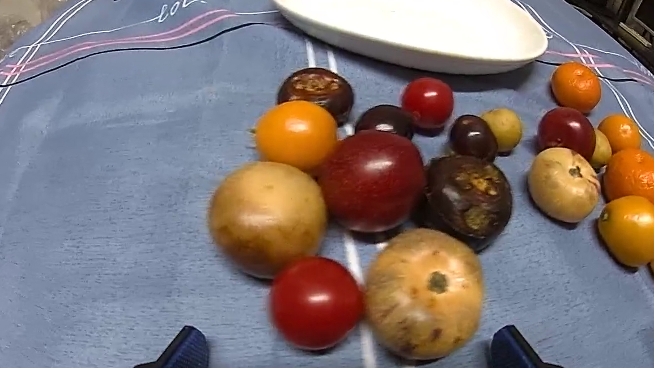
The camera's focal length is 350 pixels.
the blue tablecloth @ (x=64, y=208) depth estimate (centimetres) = 13.7
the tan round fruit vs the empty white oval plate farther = empty white oval plate
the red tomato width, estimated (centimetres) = 2.9
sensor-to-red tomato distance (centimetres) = 10.1
